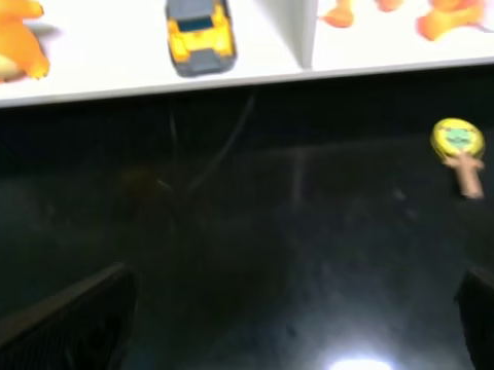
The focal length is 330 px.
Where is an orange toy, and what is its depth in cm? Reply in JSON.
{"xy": [454, 19], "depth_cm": 36.3}
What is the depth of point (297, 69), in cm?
35.0
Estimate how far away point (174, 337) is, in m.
0.321
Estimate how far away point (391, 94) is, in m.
0.456
